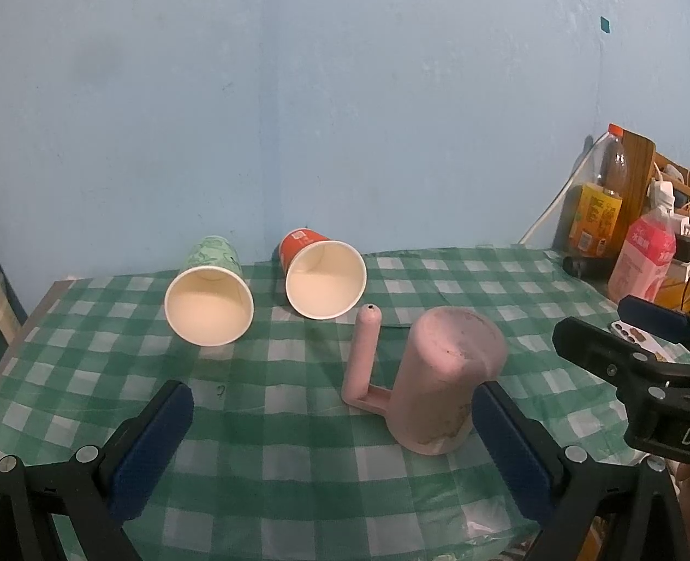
nearer the camera, the pink handled cup located at (448,381) or the long handle located at (361,359) - The pink handled cup
camera-nearest of the red paper cup located at (325,279) and the spot at (212,361) - The spot at (212,361)
distance between the green paper cup located at (210,299) and the long handle located at (361,359) - 18.6 centimetres
distance camera to the green checked tablecloth located at (279,462) - 21.7 centimetres
lens-to-green paper cup located at (210,299) distance - 33.6 centimetres
more distant: the spot at (421,491) or the spot at (290,278) - The spot at (290,278)
the spot at (458,471) z-depth - 21.5 centimetres
the spot at (475,360) camera distance - 18.7 centimetres
